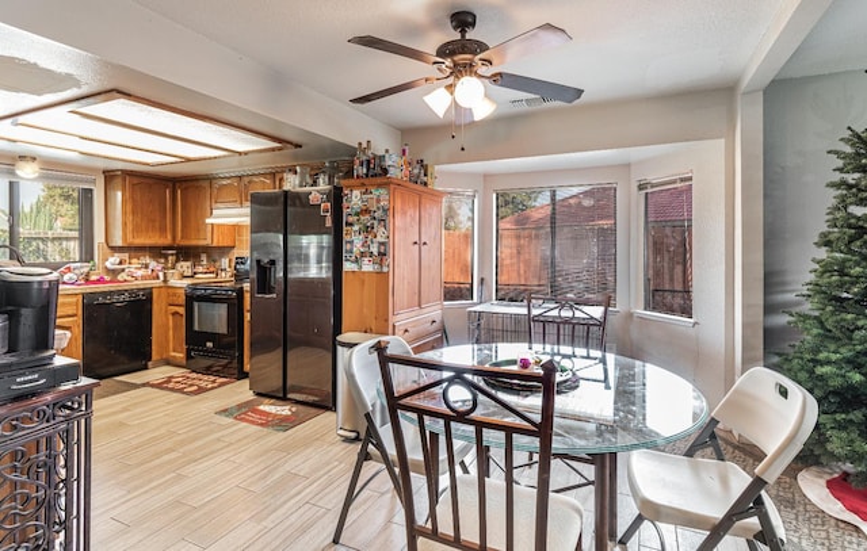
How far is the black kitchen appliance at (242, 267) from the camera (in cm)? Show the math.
Opposite edges: (241, 256), (241, 282)
True size ≈ 28.5 cm
Size in the image = 282 − 256 = 26 px
Focal length ≈ 450 px
Distance from the camera = focal length × true size ÷ size in the image = 450 × 28.5 ÷ 26 = 493.3 cm
